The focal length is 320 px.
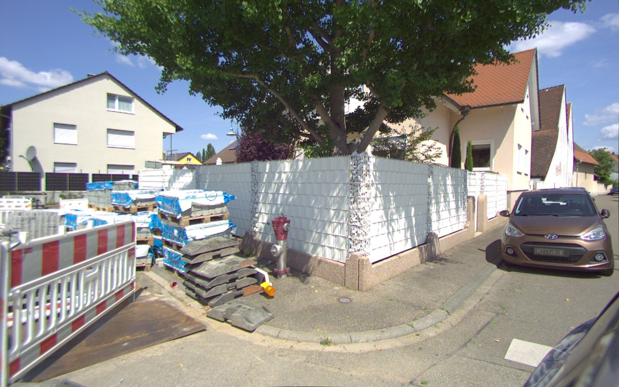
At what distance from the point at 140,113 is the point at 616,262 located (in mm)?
29840

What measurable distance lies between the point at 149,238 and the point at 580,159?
175 feet

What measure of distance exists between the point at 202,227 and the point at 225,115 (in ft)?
13.7

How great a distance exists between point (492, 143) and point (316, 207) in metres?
13.3

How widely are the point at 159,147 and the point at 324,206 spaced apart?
26.6 metres

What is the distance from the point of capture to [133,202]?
23.2ft

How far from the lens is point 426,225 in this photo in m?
6.74

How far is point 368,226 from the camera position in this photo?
4840 mm

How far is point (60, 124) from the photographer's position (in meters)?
23.5

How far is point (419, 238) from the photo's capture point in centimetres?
647

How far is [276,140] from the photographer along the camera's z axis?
821cm

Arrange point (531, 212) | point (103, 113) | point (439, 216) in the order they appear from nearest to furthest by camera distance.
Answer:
point (531, 212) < point (439, 216) < point (103, 113)

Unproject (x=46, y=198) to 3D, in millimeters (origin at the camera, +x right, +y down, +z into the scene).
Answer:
(-18543, 576, 22964)

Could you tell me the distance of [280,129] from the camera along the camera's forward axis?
8463 mm

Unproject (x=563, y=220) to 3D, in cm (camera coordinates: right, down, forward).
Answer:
(470, 54, 582)

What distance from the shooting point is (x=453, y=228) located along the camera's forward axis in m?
8.27

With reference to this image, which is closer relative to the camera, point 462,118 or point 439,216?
point 439,216

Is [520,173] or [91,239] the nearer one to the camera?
[91,239]

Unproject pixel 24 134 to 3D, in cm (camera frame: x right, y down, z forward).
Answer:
(-1937, -368, 2204)

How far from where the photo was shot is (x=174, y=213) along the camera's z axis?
5170 millimetres

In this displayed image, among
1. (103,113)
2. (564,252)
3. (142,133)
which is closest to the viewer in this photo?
(564,252)

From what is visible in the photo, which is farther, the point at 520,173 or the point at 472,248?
the point at 520,173

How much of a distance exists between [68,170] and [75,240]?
26.2 m
